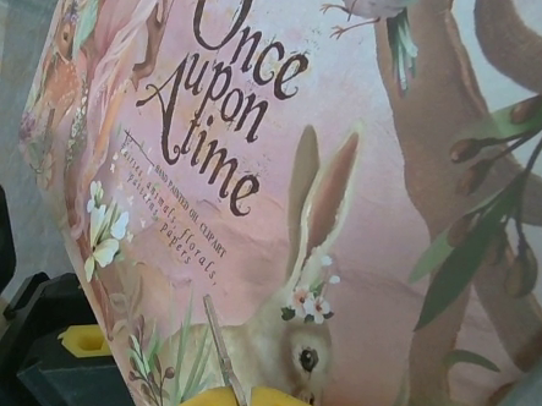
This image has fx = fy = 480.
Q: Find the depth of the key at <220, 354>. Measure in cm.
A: 11.1 centimetres.
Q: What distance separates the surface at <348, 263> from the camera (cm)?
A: 9.2 centimetres.
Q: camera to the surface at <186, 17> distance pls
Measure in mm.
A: 143 millimetres.
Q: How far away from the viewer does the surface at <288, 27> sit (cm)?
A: 11.2 centimetres.
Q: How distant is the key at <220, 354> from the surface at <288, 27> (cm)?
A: 7.7 centimetres.
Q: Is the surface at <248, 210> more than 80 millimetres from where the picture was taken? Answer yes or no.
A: Yes.
